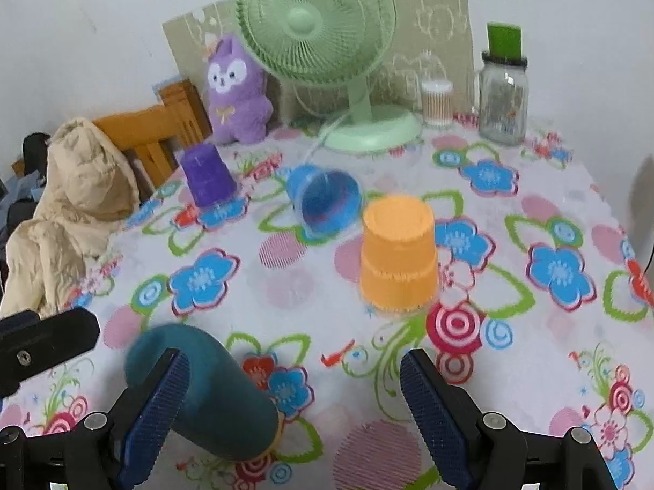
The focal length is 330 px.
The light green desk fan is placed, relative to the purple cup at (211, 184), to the right in this shot.
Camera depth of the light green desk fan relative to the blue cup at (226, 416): farther.
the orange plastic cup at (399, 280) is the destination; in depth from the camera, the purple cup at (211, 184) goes closer
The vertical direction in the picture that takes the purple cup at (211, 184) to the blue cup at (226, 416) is down.
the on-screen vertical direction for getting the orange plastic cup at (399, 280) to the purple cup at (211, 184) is up
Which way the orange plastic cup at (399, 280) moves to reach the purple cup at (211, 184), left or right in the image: left.
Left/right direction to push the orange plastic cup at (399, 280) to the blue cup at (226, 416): left.
